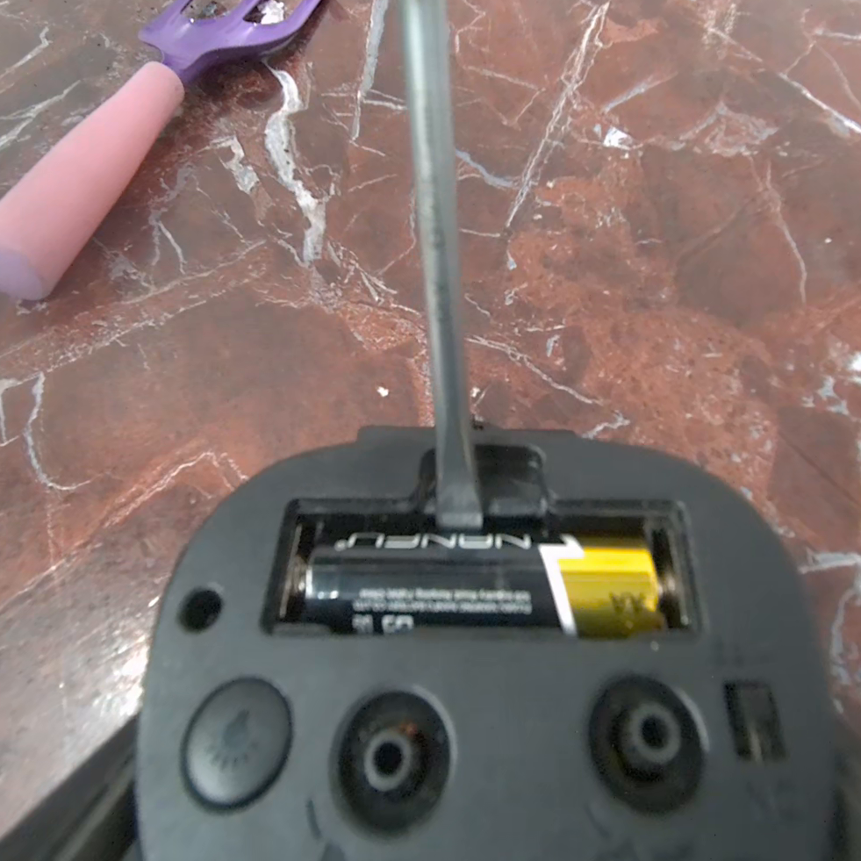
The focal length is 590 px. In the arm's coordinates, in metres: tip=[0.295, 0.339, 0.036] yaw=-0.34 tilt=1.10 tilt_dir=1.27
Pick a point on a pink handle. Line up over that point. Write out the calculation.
Pink handle: at (93, 164)
Where the gripper would land: (481, 695)
Offset right in the picture ≈ -0.135 m
Offset up in the picture ≈ 0.155 m
Picture right, in the arm's axes = (cos(yaw), sin(yaw)) = (cos(-0.34), sin(-0.34)) = (0.943, -0.333)
Picture up, in the arm's axes = (-sin(yaw), cos(yaw)) = (0.333, 0.943)
Move = offset right × picture right + offset up × picture up = -0.135 × (0.943, -0.333) + 0.155 × (0.333, 0.943) = (-0.076, 0.191) m
Target = tip + move = (0.295, 0.339) + (-0.076, 0.191) = (0.219, 0.530) m
Length of the move = √((-0.076)² + 0.191²) = 0.206 m
Lined up before moving (within 0.02 m)? 0.206 ≥ 0.02, so no
